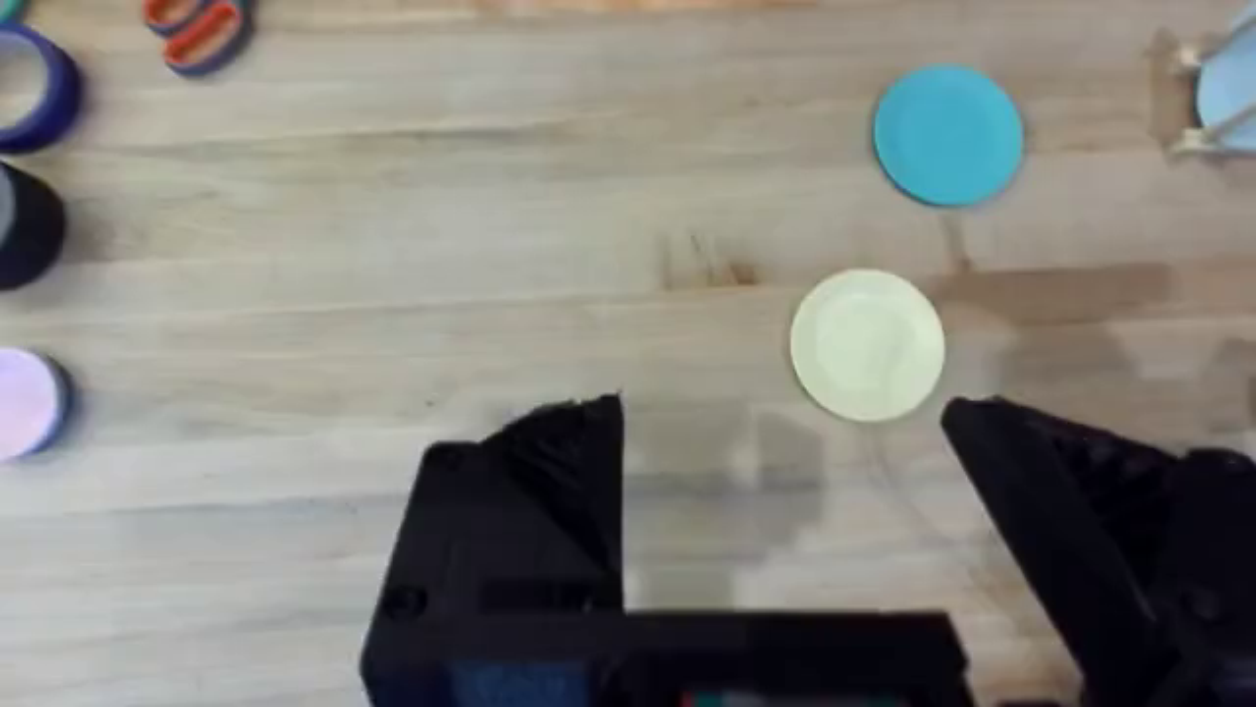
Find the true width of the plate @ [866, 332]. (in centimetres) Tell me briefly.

The real-world width of the plate @ [866, 332] is close to 11.5 cm.

